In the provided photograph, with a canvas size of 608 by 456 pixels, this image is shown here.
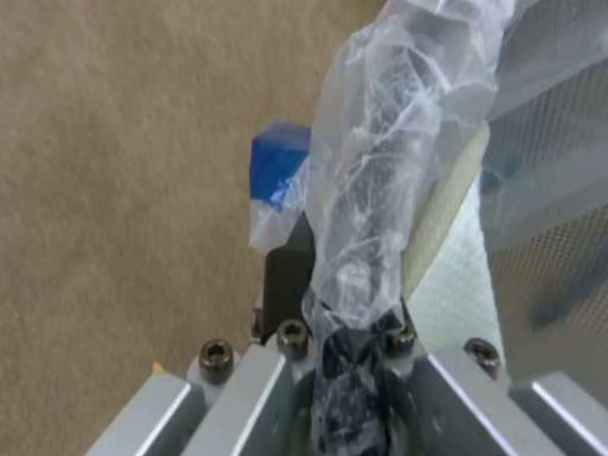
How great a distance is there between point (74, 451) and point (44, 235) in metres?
0.17

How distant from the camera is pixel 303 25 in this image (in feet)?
2.10

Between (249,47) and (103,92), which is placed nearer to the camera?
(103,92)

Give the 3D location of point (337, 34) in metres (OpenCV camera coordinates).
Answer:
(0.057, -0.248, 0.663)

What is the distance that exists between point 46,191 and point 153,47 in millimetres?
203

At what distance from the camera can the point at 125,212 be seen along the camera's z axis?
0.43m

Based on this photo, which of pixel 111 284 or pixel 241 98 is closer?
pixel 111 284

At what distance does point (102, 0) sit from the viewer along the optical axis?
50.3 cm

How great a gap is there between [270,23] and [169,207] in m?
0.29

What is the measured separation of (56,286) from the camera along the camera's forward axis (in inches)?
14.76

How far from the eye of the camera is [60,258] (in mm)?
385

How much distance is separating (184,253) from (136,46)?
228mm

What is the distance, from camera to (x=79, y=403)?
35.1cm

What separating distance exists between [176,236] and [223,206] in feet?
0.22

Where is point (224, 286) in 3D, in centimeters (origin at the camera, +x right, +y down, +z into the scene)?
(-9.3, 5.2, 44.5)

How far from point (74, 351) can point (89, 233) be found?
0.10 meters

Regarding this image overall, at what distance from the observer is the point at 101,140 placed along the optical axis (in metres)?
0.44

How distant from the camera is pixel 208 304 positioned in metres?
0.43

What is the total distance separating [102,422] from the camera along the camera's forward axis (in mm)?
355

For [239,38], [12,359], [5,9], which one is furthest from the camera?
[239,38]

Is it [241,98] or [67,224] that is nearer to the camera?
[67,224]

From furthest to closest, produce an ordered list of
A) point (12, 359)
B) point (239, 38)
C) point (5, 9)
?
point (239, 38)
point (5, 9)
point (12, 359)

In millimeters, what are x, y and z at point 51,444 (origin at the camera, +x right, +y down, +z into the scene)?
(-232, 149, 332)
